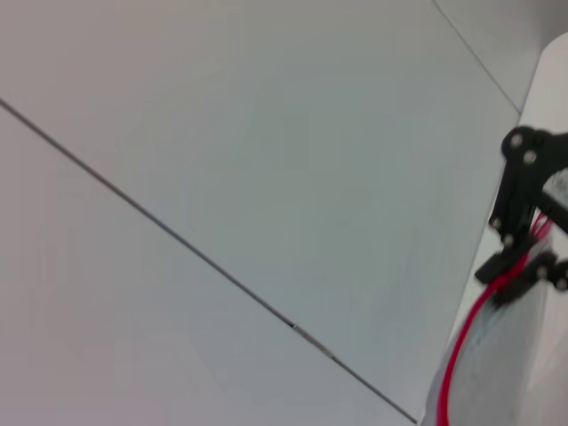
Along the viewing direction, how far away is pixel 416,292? Around 19.3 inches.
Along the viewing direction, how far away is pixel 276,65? Around 16.9 inches.
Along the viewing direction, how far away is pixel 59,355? Around 12.7 inches.
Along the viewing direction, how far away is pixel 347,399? Around 17.2 inches.
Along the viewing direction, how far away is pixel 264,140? Around 16.4 inches.
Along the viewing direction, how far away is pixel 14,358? Around 12.2 inches.
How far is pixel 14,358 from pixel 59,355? Around 0.9 inches.
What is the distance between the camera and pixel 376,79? Around 19.3 inches.
